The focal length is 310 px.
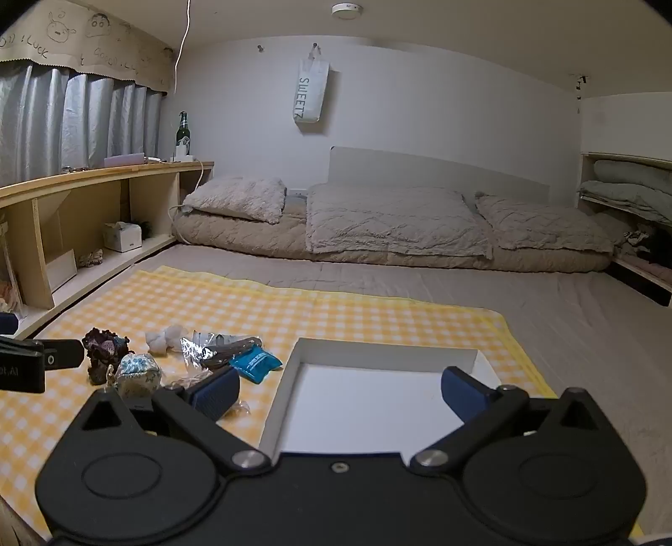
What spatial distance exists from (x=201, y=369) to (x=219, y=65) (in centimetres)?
142.8

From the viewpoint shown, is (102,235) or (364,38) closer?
(102,235)

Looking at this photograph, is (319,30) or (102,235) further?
(319,30)

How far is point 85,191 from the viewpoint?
0.741 meters

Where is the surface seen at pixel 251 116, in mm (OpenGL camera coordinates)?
(-428, 809, -1241)

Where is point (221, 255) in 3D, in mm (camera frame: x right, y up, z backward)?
(-415, 122, -1006)

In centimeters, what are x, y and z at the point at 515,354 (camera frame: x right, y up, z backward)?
(36.5, -13.3, -58.4)

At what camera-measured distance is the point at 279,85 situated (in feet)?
3.881

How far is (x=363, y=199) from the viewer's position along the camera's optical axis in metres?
1.191

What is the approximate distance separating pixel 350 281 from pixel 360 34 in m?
1.144

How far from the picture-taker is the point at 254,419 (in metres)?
0.384

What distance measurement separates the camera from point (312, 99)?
1133 mm

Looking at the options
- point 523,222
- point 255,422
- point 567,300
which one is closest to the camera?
point 255,422

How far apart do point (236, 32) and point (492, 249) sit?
4.873 feet

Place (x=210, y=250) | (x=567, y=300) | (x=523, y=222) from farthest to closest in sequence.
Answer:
1. (x=523, y=222)
2. (x=210, y=250)
3. (x=567, y=300)

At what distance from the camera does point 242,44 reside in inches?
42.70

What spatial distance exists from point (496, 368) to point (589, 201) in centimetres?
149.5

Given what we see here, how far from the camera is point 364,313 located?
0.728 m

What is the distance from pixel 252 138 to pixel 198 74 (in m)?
0.482

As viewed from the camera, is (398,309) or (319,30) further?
(319,30)

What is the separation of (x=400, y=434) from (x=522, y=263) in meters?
1.000

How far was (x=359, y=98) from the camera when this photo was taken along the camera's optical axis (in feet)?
3.996

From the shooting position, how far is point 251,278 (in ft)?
2.853
